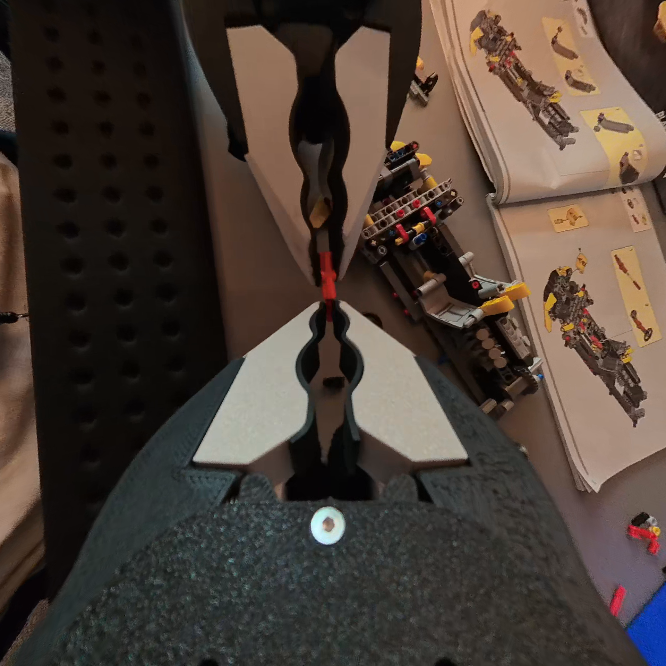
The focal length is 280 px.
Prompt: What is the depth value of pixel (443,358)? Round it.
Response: Roughly 22 centimetres.

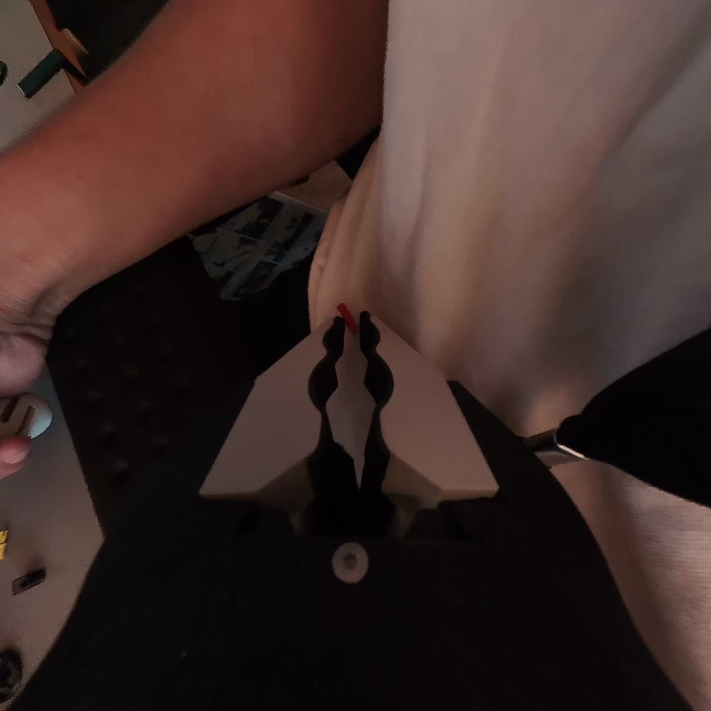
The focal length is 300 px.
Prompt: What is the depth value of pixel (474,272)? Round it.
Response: Roughly 11 centimetres.

